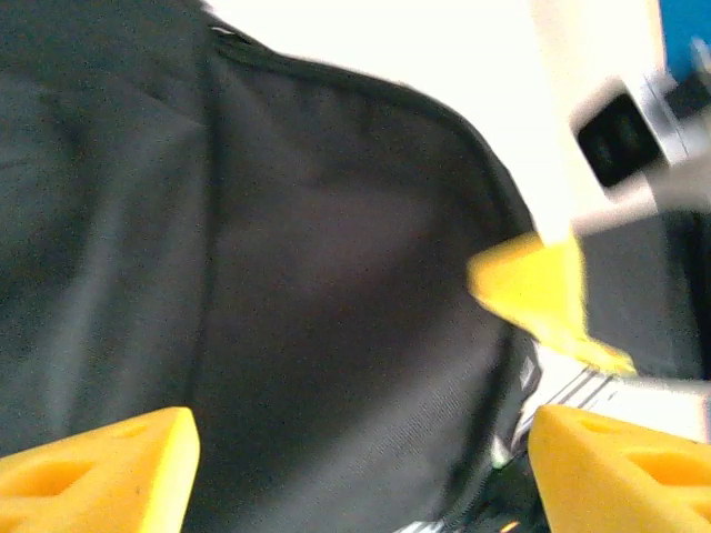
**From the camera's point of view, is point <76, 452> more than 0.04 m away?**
Yep.

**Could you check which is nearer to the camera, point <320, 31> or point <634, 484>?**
Point <634, 484>.

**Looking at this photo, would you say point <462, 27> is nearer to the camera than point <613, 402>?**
Yep.

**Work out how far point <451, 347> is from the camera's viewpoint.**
0.171 m.

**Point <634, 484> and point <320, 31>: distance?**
0.422 m.

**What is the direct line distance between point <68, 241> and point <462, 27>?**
0.484 m.

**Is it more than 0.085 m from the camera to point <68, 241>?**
Yep.

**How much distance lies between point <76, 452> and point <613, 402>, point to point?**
0.806 m.

